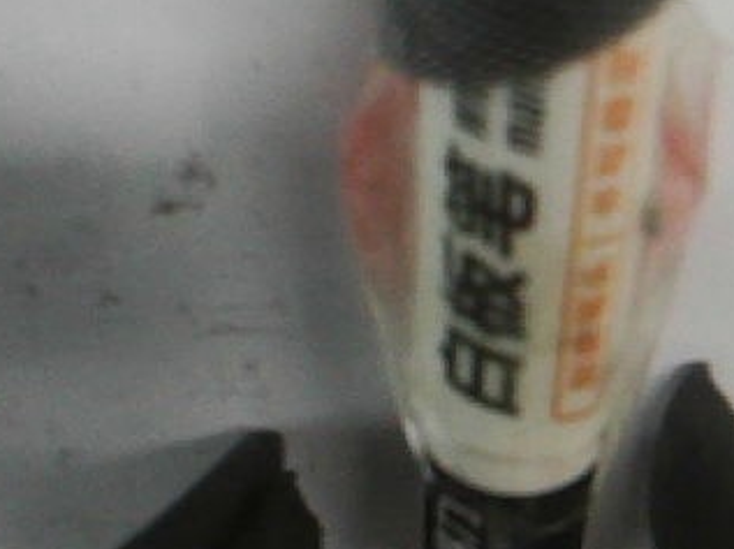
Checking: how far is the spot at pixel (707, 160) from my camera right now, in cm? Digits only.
9.9
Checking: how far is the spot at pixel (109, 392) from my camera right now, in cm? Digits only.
12.4
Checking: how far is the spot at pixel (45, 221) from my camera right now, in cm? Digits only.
11.1
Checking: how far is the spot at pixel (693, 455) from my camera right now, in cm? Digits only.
10.7
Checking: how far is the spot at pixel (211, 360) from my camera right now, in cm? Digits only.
12.0
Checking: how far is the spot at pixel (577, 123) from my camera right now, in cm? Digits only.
6.8
